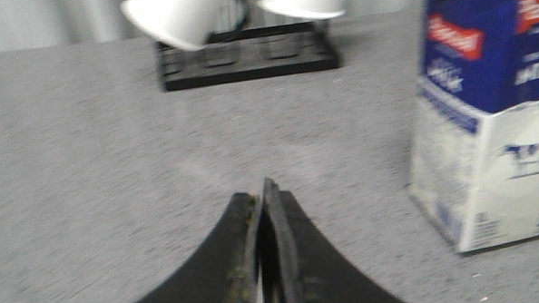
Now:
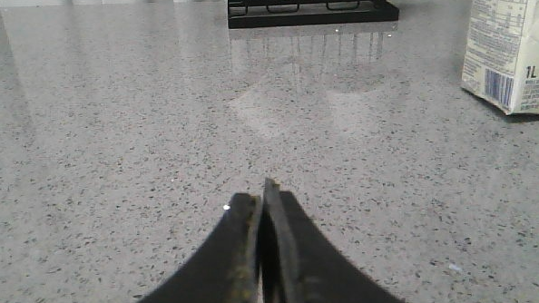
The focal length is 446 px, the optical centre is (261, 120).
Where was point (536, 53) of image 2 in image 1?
[487, 201]
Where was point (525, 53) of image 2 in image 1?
[476, 202]
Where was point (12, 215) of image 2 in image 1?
out of view
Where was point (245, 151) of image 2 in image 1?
out of view
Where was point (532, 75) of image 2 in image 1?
[482, 220]
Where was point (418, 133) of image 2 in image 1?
hidden
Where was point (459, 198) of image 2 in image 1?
out of view
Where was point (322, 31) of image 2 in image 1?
[264, 92]
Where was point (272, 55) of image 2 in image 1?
[211, 143]
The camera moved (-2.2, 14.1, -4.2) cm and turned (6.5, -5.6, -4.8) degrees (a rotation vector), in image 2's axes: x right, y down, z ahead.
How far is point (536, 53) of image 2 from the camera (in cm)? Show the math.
In image 1: (487, 201)
Lens distortion: small
Without the rotation = (487, 201) rotated by (-6.5, 5.6, 4.8) degrees = (542, 283)
Disparity in y = 283 - 53 = 230 px
Pixels from centre = 283 - 120 = 163 px
Depth = (focal length * move down - pixels from centre * move ahead) / disparity = (446 * 14.1 - 163 * (-4.2)) / 230 = (6288.6 - (-684.6)) / 230 = 6973.2 / 230 = 30.3 cm
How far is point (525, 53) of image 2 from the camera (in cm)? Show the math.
In image 1: (476, 202)
Lens distortion: small
Without the rotation = (476, 202) rotated by (-6.5, 5.6, 4.8) degrees = (530, 283)
Disparity in y = 283 - 53 = 230 px
Pixels from centre = 283 - 120 = 163 px
Depth = (focal length * move down - pixels from centre * move ahead) / disparity = (446 * 14.1 - 163 * (-4.2)) / 230 = (6288.6 - (-684.6)) / 230 = 6973.2 / 230 = 30.3 cm
